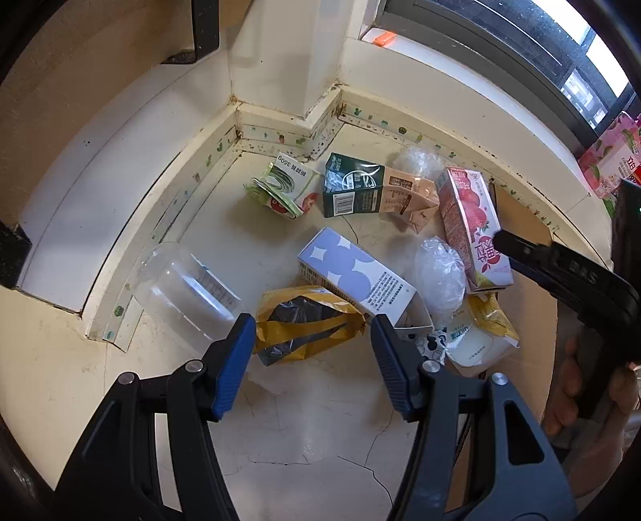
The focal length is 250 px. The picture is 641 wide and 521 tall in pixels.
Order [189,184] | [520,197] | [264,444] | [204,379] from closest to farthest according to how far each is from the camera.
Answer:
[204,379]
[264,444]
[189,184]
[520,197]

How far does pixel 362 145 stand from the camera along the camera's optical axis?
27.2 centimetres

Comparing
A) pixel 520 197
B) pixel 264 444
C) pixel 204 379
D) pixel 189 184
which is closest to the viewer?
pixel 204 379

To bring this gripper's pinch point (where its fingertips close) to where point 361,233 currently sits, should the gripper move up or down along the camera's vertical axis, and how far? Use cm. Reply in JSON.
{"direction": "up", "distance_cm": 5.6}

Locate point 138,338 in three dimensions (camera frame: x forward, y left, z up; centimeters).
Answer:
(15.8, 14.7, -6.8)

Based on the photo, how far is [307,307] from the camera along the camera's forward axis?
0.13m

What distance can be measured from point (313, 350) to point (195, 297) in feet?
0.27

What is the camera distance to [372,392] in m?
0.17

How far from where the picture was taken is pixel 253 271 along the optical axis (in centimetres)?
19.4

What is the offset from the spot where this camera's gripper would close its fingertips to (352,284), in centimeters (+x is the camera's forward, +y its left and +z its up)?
(2.4, -2.3, 1.7)

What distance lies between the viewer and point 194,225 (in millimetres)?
201

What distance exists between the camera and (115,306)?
0.15 meters

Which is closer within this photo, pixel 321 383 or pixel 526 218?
pixel 321 383

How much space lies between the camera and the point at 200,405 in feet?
0.20

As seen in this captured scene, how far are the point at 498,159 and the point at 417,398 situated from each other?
35.9 cm

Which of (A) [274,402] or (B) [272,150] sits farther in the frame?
(B) [272,150]

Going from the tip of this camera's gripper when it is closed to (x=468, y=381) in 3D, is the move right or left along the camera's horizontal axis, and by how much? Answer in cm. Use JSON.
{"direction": "right", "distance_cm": 5.4}

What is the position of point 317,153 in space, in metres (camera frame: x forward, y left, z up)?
(0.250, -0.001, 0.109)

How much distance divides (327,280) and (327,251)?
0.02 m

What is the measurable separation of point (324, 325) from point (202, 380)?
73mm

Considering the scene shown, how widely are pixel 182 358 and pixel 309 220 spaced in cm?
15.9

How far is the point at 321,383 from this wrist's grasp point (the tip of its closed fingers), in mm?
75

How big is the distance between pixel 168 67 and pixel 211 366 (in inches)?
7.71

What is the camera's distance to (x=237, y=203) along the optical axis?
0.21 meters

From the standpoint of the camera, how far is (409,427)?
0.538 ft

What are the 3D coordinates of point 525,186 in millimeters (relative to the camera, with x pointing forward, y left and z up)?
(270, -321, 108)

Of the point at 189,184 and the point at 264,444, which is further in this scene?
the point at 189,184
